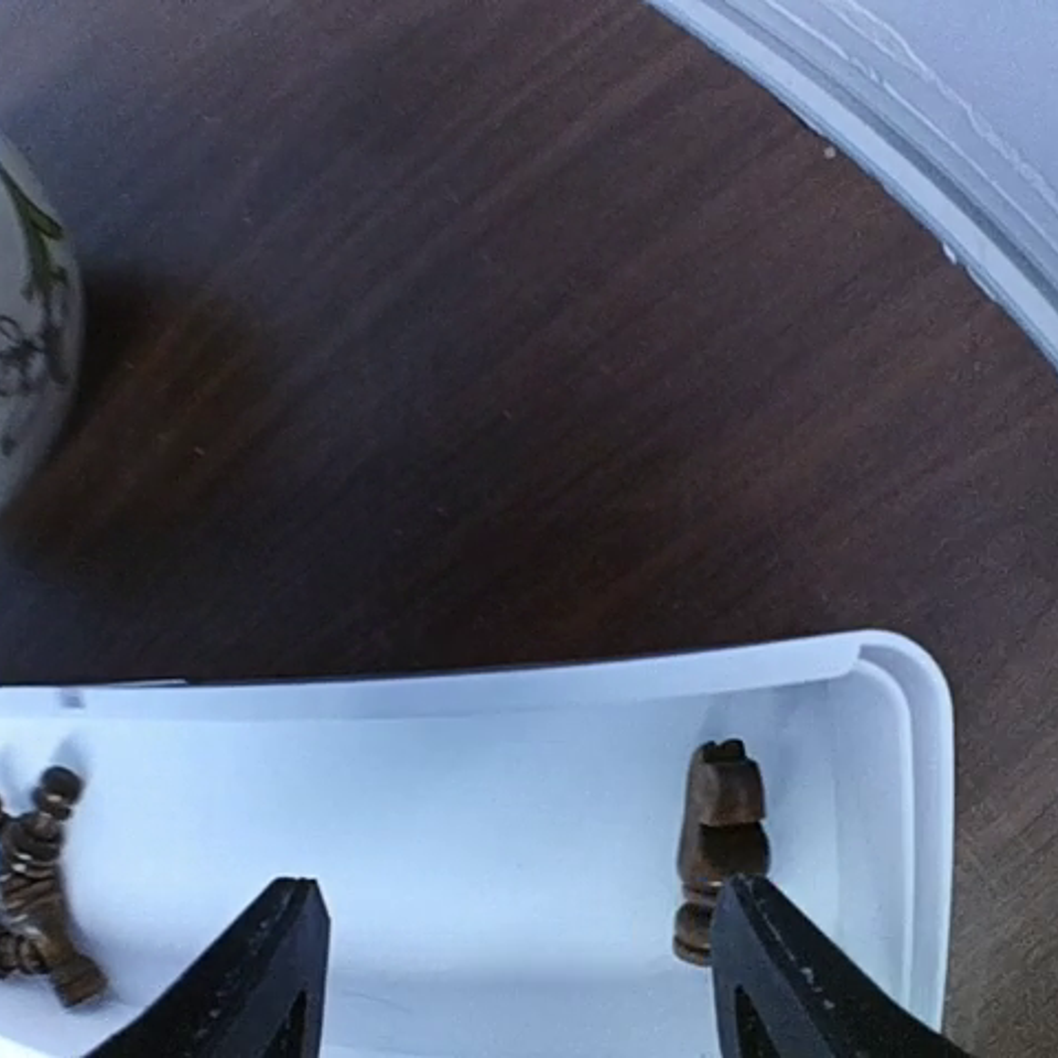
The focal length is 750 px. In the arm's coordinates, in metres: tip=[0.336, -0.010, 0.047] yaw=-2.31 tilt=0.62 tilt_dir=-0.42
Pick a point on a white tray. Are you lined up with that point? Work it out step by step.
White tray: pixel (483, 821)
Where the gripper would land, going straight down: (565, 851)
Offset right in the picture ≈ -0.015 m
Offset up in the picture ≈ 0.006 m
Picture right, in the arm's axes = (cos(yaw), sin(yaw)) = (cos(-2.31), sin(-2.31)) = (-0.674, -0.739)
Picture up, in the arm's axes = (-sin(yaw), cos(yaw)) = (0.739, -0.674)
Move = offset right · picture right + offset up · picture up = -0.015 · (-0.674, -0.739) + 0.006 · (0.739, -0.674) = (0.015, 0.007) m
New position = tip + move = (0.336, -0.010) + (0.015, 0.007) = (0.351, -0.003) m
Length of the move = √(0.015² + 0.007²) = 0.017 m
Lined up (within 0.02 m)? 0.017 < 0.02, so yes
